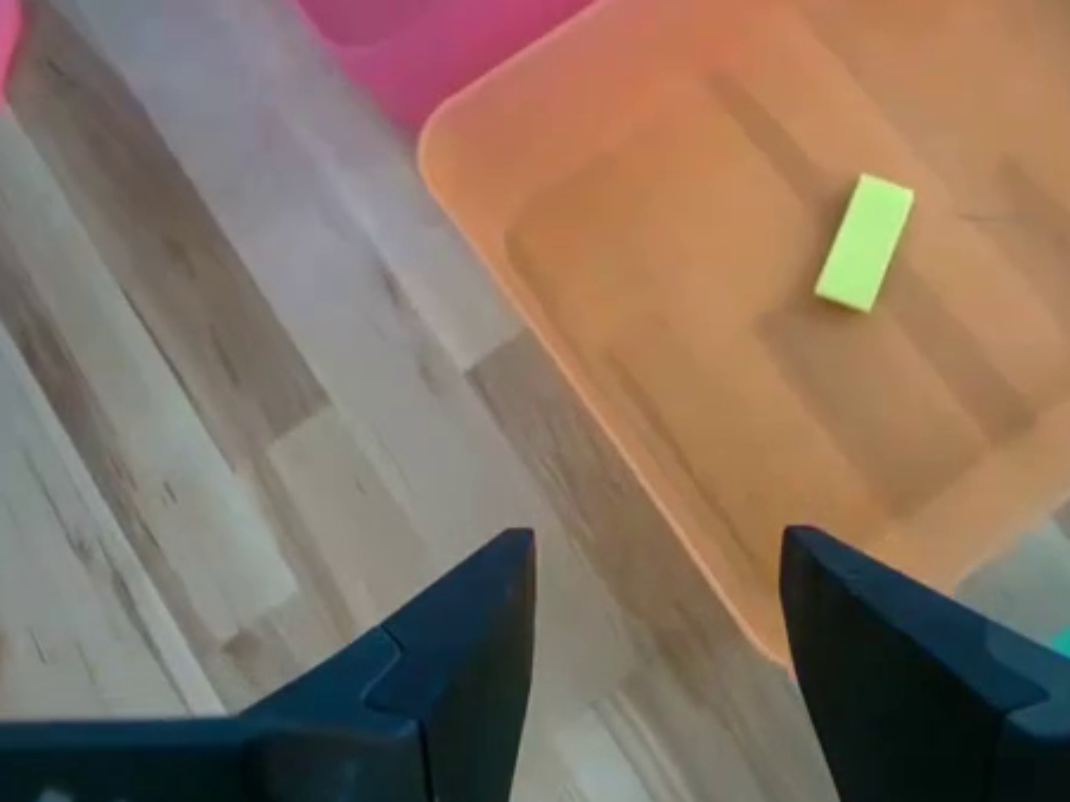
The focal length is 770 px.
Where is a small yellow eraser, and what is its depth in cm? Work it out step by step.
Pixel: (851, 280)
Edge pixels: (840, 305), (889, 184)
Size in pixels = sqrt((889 - 840)**2 + (305 - 184)**2) = 131 px
Actual size ~ 4.7 cm
Depth = focal length * actual size / size in pixels = 770 * 4.7 / 131 = 27.6 cm
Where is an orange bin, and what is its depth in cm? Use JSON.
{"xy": [645, 162], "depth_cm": 27.9}
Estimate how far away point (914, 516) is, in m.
0.258
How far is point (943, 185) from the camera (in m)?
0.272
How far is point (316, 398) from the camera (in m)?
0.274
